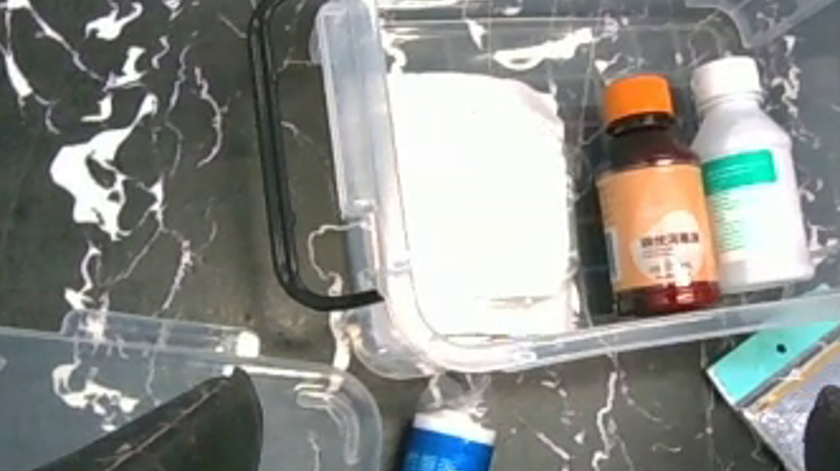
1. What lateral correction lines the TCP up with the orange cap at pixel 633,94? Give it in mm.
Right by 40 mm.
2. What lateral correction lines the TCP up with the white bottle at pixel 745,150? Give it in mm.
Right by 87 mm.
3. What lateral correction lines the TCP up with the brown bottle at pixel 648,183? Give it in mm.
Right by 45 mm.
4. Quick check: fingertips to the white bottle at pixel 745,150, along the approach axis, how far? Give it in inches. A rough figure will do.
9 in.
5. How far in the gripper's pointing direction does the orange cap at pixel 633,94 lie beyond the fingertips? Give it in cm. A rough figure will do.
24 cm.
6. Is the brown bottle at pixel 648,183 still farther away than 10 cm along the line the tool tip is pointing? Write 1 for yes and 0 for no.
1
